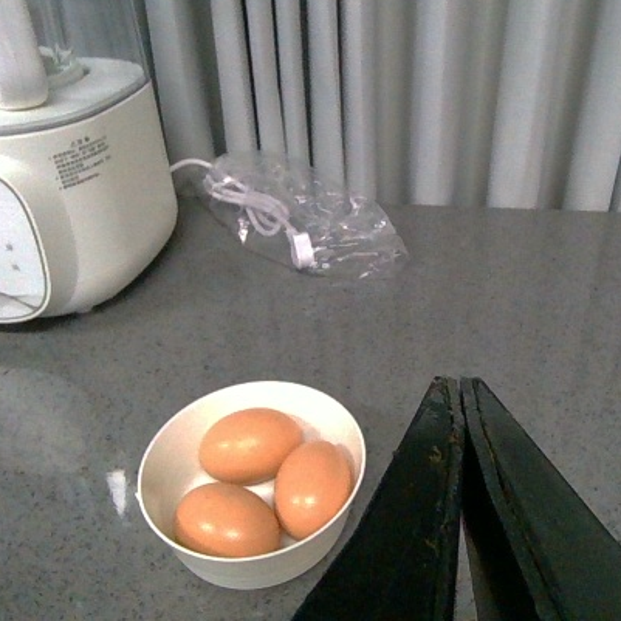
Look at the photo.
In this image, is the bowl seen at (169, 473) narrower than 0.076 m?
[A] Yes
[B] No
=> [B]
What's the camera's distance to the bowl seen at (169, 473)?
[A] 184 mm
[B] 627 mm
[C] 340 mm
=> [C]
